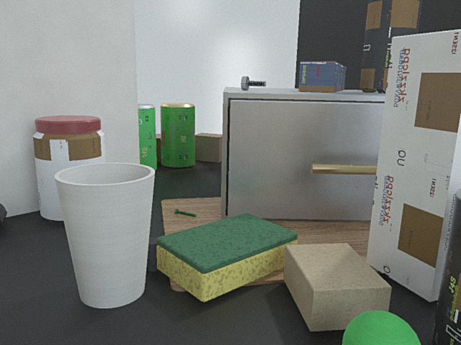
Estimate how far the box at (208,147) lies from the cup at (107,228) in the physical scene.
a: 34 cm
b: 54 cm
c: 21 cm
b
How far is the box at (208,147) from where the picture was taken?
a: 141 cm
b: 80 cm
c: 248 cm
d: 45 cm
b
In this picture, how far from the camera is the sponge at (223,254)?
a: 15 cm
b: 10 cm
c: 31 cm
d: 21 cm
c
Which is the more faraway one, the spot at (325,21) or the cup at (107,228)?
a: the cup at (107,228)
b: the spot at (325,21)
b
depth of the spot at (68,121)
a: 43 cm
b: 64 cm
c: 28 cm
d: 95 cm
a
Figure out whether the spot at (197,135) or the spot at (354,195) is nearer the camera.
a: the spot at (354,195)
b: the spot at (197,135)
a
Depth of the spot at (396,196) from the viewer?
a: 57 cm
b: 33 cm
b
